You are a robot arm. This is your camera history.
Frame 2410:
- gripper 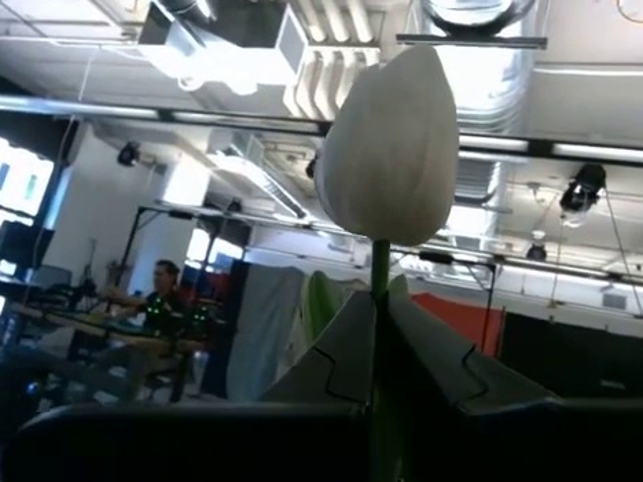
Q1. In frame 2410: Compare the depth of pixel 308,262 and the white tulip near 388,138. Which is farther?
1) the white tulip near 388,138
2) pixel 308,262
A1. 2) pixel 308,262

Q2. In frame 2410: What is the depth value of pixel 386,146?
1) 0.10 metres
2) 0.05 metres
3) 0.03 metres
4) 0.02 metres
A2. 1) 0.10 metres

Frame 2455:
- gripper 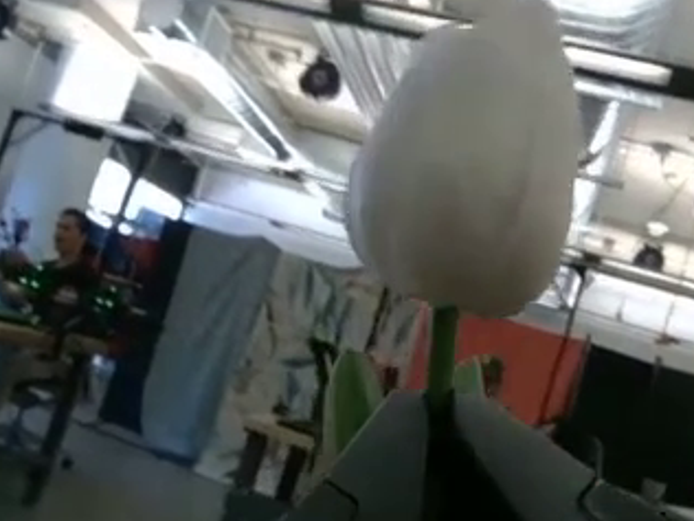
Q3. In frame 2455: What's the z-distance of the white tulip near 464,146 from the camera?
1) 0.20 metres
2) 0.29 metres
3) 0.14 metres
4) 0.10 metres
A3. 4) 0.10 metres

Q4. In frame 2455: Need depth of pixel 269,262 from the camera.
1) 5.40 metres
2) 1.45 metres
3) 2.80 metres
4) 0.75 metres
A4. 1) 5.40 metres

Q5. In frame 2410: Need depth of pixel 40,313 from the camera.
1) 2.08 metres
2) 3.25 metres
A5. 2) 3.25 metres

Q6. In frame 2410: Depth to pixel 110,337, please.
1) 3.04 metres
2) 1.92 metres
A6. 1) 3.04 metres

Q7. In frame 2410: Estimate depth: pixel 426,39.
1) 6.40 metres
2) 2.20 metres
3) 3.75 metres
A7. 2) 2.20 metres

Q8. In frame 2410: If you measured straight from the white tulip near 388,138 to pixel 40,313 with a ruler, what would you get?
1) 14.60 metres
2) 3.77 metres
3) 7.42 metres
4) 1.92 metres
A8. 2) 3.77 metres

